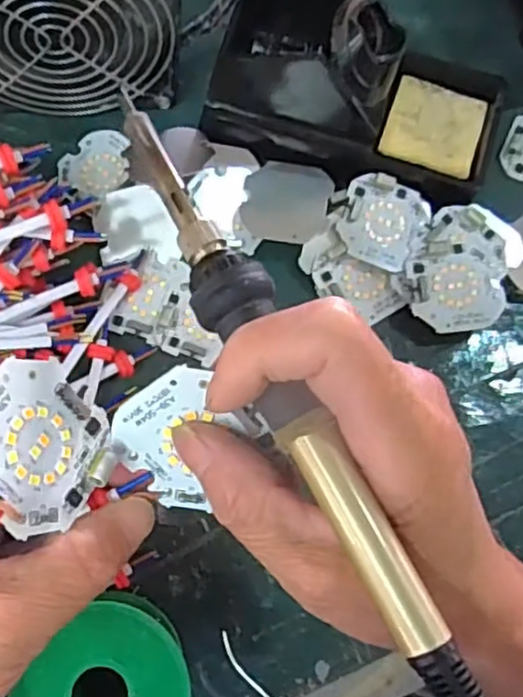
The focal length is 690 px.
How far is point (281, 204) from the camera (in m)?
0.365
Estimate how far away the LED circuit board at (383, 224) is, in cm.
35.6
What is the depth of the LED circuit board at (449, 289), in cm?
35.5
